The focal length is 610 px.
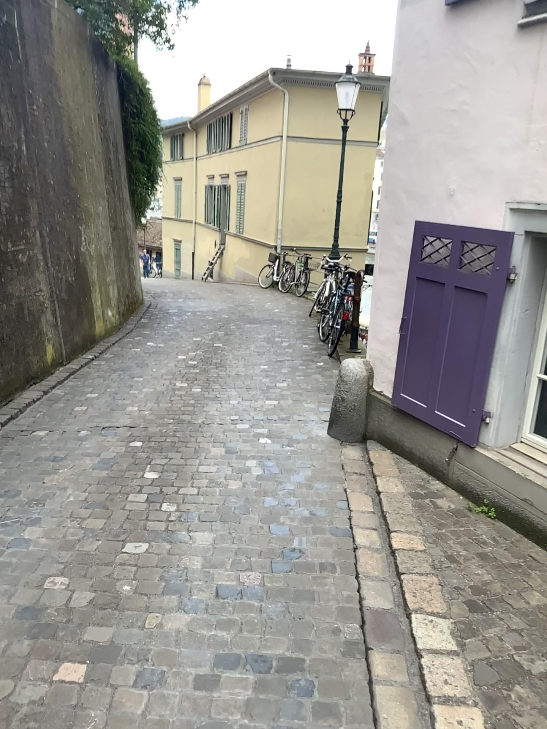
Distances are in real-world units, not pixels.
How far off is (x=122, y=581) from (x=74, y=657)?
46 centimetres

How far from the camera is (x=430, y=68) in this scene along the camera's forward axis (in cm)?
339

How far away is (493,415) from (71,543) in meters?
2.21

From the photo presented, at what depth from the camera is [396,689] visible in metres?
1.97

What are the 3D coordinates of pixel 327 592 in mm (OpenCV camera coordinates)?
(225, 962, 2479)

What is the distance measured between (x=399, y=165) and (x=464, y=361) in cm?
128

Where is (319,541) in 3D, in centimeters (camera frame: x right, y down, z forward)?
(22, 87, 287)

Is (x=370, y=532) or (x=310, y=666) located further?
(x=370, y=532)

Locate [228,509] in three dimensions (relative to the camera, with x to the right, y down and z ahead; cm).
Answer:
(-23, 79, 315)

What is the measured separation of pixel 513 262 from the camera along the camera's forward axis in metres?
2.99

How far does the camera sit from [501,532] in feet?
9.89

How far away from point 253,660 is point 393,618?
22.9 inches

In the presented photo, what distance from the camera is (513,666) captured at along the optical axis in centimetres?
208

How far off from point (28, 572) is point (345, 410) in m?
2.41

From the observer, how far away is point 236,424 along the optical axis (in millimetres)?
4473

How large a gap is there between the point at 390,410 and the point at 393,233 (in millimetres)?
1124

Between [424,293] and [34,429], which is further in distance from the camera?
[34,429]

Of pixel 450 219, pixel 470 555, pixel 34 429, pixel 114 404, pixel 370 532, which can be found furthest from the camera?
pixel 114 404

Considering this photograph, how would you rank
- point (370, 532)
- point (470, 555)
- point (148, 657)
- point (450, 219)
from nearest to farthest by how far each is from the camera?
point (148, 657)
point (470, 555)
point (370, 532)
point (450, 219)

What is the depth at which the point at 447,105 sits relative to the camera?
3.30m

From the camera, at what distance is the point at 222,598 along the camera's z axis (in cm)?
242

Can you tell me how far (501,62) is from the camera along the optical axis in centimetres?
296

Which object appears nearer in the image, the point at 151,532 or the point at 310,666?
the point at 310,666
